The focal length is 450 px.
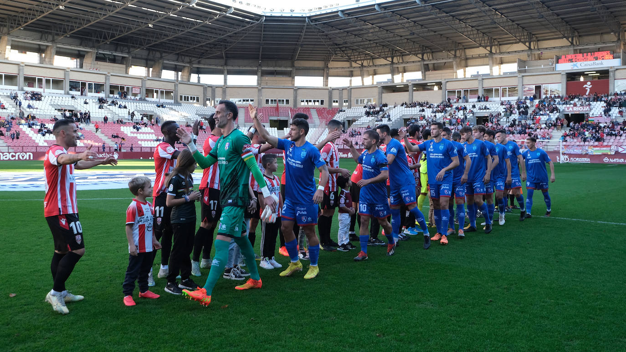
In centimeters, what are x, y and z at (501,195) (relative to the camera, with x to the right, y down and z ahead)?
(448, 47, 1061)

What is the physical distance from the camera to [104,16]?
1745 inches

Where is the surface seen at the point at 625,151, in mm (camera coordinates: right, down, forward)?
(22702, -1802, 32406)

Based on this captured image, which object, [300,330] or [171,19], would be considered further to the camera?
[171,19]

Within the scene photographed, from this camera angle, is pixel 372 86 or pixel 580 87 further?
pixel 372 86

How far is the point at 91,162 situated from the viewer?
4.79 metres

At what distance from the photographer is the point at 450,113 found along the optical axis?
55281mm

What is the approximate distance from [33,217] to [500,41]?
5847 centimetres

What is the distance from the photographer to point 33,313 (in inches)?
185

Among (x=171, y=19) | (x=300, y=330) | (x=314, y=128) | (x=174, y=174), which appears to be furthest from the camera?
(x=314, y=128)

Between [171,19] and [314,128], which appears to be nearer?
[171,19]

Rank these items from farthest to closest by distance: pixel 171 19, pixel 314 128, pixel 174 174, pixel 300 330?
pixel 314 128
pixel 171 19
pixel 174 174
pixel 300 330

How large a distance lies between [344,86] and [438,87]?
555 inches

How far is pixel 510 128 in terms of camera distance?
46.9m

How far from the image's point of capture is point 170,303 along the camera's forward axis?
512 centimetres

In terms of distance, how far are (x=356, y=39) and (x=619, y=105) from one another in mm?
30033

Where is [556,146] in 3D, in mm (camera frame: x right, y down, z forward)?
(21221, -2561, 38906)

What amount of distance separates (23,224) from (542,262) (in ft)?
33.3

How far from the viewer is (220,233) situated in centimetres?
516

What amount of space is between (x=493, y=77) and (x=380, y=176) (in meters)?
55.8

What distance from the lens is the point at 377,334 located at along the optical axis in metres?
4.20

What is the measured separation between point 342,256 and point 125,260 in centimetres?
344

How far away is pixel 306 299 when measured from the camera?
17.1ft
